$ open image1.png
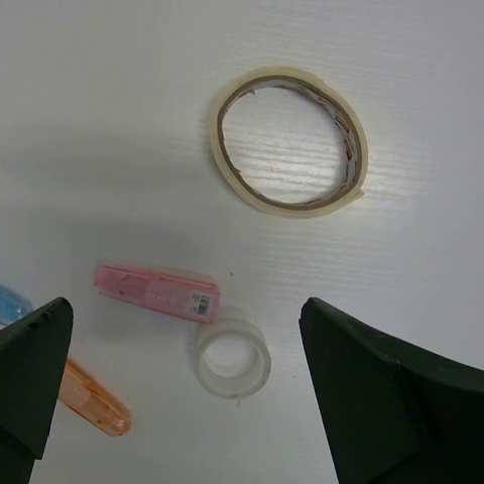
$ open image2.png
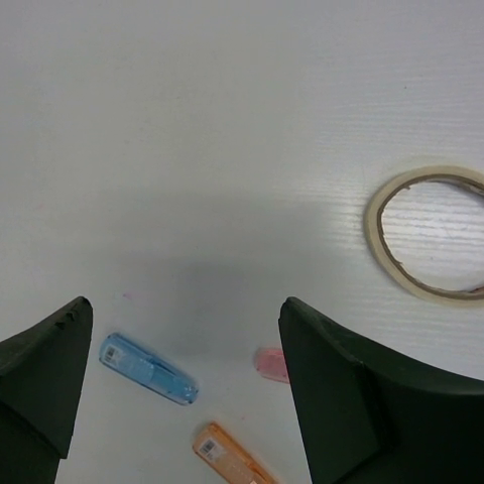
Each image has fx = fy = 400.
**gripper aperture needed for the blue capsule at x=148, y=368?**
0.026 metres

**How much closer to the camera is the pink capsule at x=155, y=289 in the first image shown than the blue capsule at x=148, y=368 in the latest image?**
0.048 metres

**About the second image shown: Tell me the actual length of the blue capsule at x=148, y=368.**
0.085 metres

